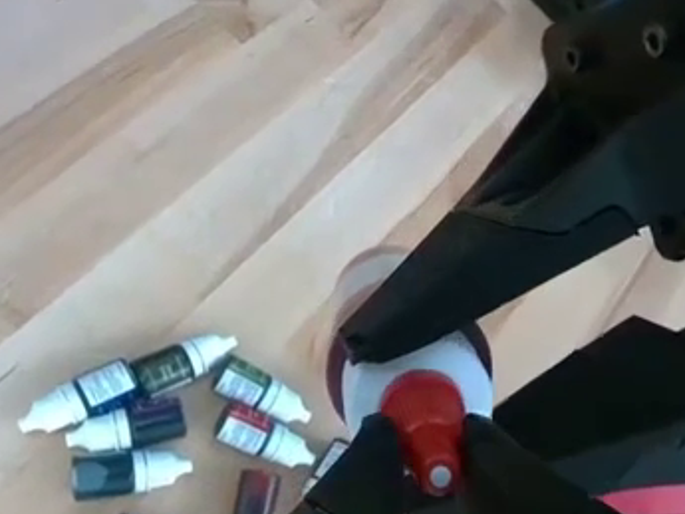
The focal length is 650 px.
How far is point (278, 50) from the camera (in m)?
0.374
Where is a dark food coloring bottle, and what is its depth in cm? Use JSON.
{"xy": [149, 423], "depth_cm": 27.7}
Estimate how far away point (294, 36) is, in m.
0.381
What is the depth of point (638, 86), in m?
0.102
